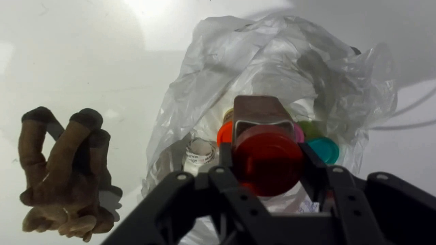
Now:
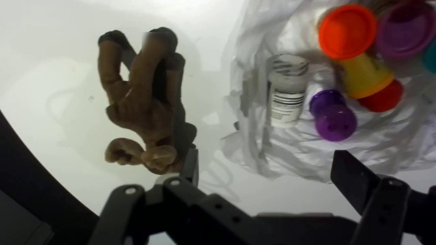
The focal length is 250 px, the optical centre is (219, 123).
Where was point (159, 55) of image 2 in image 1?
[80, 138]
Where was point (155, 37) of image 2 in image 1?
[78, 121]
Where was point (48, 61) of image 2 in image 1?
out of view
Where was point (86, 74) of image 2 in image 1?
[9, 139]
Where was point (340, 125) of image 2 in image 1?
hidden
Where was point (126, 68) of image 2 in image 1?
[51, 140]
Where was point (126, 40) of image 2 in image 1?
[52, 115]
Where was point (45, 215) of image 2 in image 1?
out of view
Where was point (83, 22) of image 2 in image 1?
[7, 97]
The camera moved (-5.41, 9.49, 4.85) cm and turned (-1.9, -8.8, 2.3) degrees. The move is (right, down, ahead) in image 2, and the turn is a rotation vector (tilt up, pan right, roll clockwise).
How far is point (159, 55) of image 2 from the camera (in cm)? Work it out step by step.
Same point in image 1: (80, 138)
Lens distortion: small
With the camera's turn undone = (80, 138) rotated by (1.9, 8.8, -2.3) degrees = (127, 133)
Parallax in y = 133 − 55 = 78 px
Pixels from centre = 133 − 123 = 10 px
Depth = (focal length × move down − pixels from centre × move ahead) / parallax = (250 × 9.49 − 10 × 4.85) / 78 = (2372.5 − 48.5) / 78 = 2324 / 78 = 29.8 cm
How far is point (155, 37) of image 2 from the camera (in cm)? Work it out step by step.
Same point in image 1: (78, 121)
Lens distortion: small
With the camera's turn undone = (78, 121) rotated by (1.9, 8.8, -2.3) degrees = (125, 118)
Parallax in y = 118 − 37 = 81 px
Pixels from centre = 118 − 123 = -5 px
Depth = (focal length × move down − pixels from centre × move ahead) / parallax = (250 × 9.49 − (-5) × 4.85) / 81 = (2372.5 − (-24.25)) / 81 = 2396.75 / 81 = 29.6 cm
